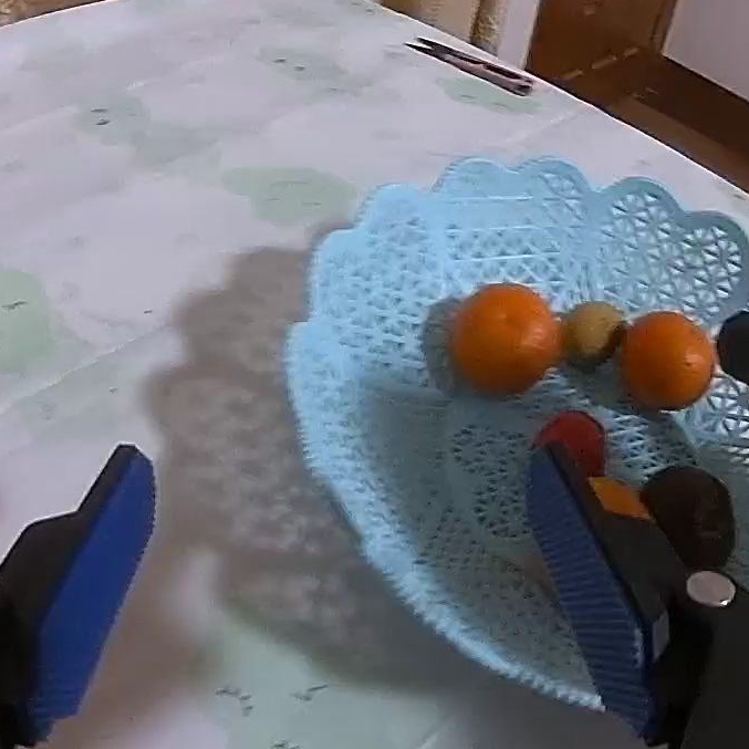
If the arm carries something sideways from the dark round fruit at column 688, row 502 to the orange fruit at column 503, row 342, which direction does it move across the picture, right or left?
left
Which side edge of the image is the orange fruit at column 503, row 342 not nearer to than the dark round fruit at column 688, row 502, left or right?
right
